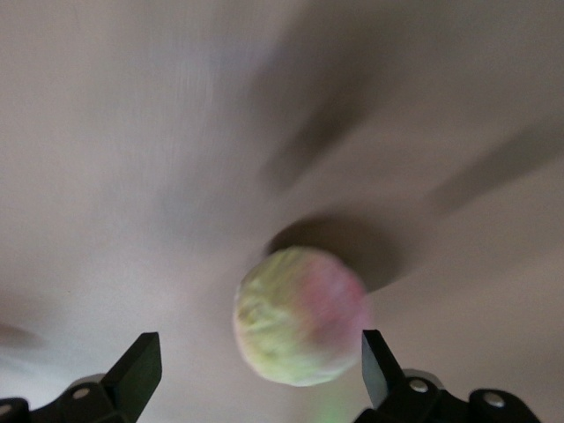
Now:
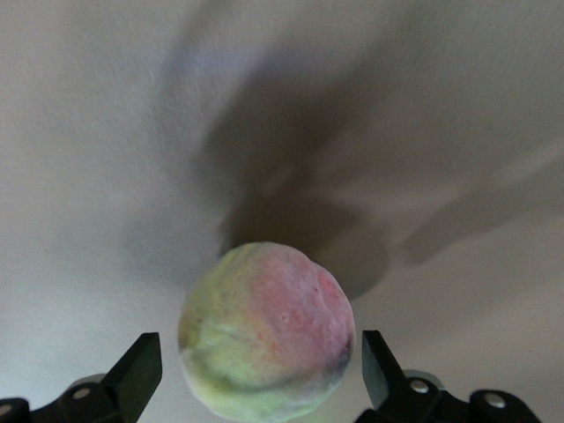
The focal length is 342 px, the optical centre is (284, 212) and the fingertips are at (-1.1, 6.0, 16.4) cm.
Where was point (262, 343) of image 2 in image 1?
[305, 328]
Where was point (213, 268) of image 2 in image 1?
[268, 263]
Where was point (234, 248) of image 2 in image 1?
[284, 248]
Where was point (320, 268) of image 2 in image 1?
[350, 272]
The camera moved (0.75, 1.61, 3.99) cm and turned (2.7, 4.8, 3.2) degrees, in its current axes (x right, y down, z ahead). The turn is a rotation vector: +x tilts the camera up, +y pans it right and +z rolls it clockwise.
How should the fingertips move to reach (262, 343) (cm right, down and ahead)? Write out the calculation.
Same point in image 1: (305, 328)
Lens distortion: small
Corrected for the turn = (305, 328) rotated by (-2.7, -4.8, -3.2) degrees = (283, 345)
Disparity in x = 283 - 262 = 21 px
Pixels from centre = 283 - 284 = -1 px
Depth = (focal length * move right - pixels from centre * move ahead) / disparity = (342 * 0.75 - (-1) * 3.99) / 21 = (256.5 - (-3.99)) / 21 = 260.49 / 21 = 12.4 cm
Right of the camera = (x - centre x) * depth / focal length = (262 - 284) * 12.4 / 342 = -0.8 cm
Down from the camera = (y - centre y) * depth / focal length = (343 - 212) * 12.4 / 342 = 4.7 cm
From the fingertips = (right, down, depth) - fingertips = (-0.8, 4.7, 12.4) - (-1.1, 6.0, 16.4) = (0.3, -1.3, -4.0) cm
Between the fingers? maybe
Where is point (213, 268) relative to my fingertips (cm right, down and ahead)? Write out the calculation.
Same point in image 1: (268, 263)
Lens distortion: small
Corrected for the turn = (268, 263) rotated by (-2.7, -4.8, -3.2) degrees = (242, 282)
Disparity in x = 242 - 213 = 29 px
Pixels from centre = 242 - 284 = -42 px
Depth = (focal length * move right - pixels from centre * move ahead) / disparity = (342 * 0.75 - (-42) * 3.99) / 29 = (256.5 - (-167.58)) / 29 = 424.08 / 29 = 14.6 cm
Right of the camera = (x - centre x) * depth / focal length = (213 - 284) * 14.6 / 342 = -3.0 cm
Down from the camera = (y - centre y) * depth / focal length = (268 - 212) * 14.6 / 342 = 2.4 cm
From the fingertips = (right, down, depth) - fingertips = (-3.0, 2.4, 14.6) - (-1.1, 6.0, 16.4) = (-1.9, -3.6, -1.8) cm
Between the fingers? no
